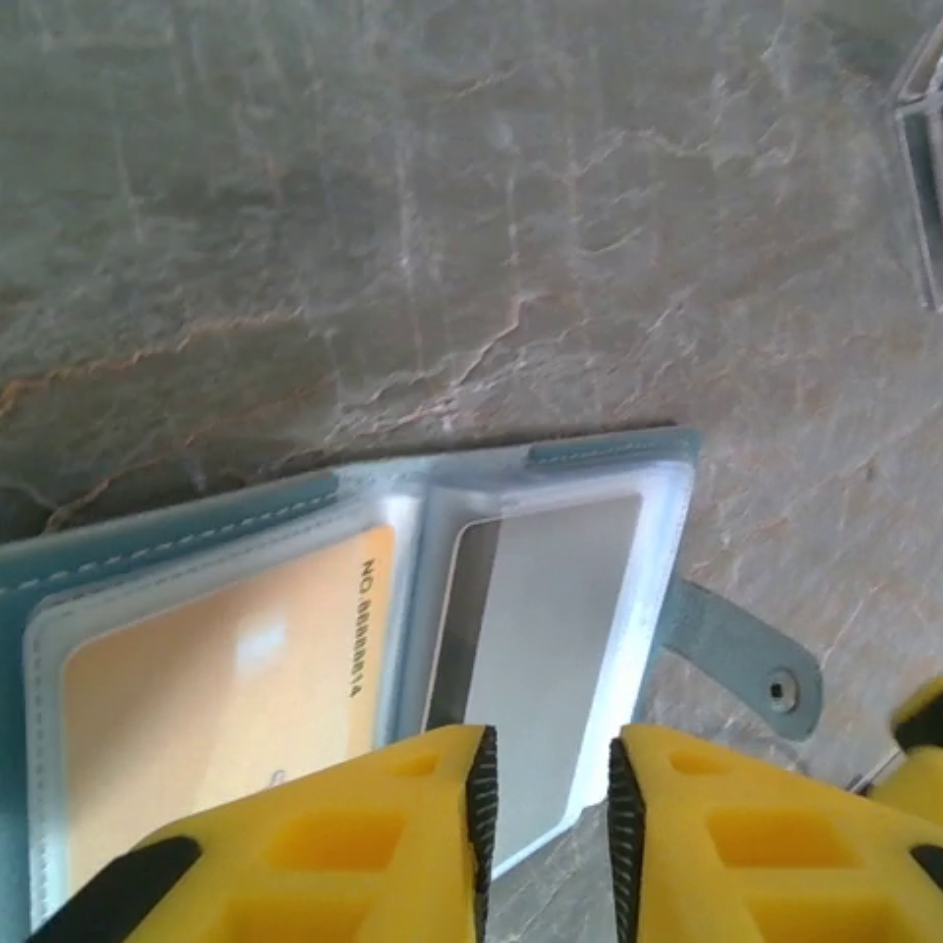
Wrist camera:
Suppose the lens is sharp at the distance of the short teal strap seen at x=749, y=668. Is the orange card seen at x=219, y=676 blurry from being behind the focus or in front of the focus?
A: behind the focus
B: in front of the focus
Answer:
B: in front of the focus
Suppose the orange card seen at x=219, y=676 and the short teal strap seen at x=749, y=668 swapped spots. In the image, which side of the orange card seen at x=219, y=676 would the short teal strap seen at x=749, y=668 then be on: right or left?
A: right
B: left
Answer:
B: left
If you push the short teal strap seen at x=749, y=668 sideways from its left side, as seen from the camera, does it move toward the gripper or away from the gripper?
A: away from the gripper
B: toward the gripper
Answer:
A: away from the gripper
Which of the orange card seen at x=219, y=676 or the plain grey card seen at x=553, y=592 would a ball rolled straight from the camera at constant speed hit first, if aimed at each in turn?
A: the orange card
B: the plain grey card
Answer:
A: the orange card
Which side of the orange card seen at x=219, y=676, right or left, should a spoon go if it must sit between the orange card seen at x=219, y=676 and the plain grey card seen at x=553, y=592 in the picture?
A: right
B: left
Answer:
A: right
